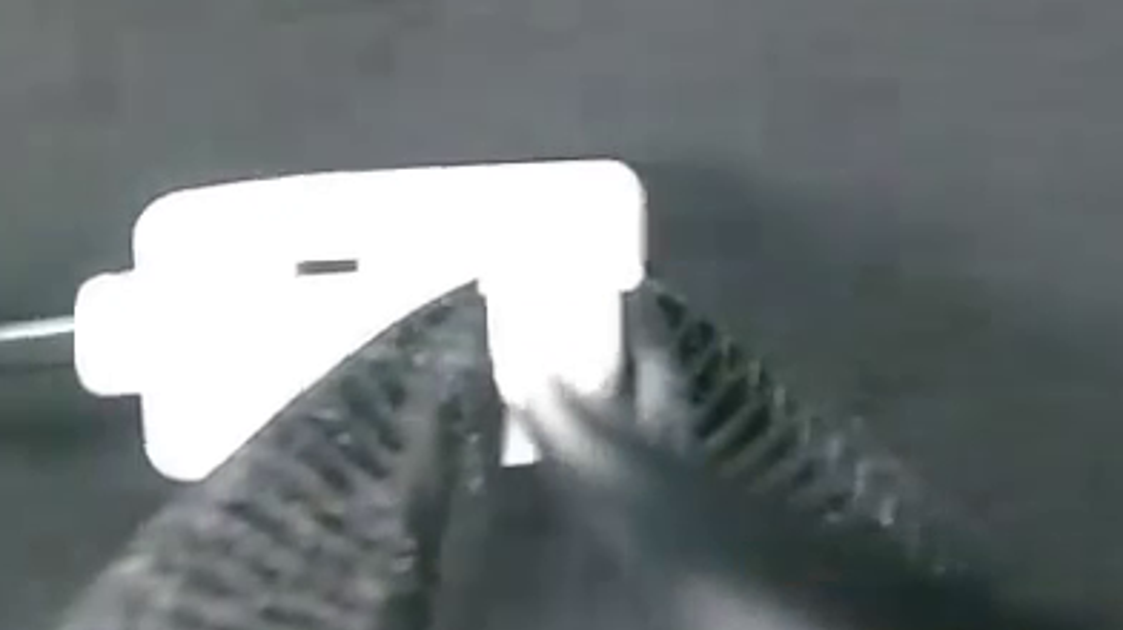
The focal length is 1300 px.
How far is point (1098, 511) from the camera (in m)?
0.147
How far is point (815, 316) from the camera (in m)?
0.148
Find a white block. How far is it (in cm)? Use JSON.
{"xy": [373, 282], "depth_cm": 13.1}
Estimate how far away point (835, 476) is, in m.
0.102
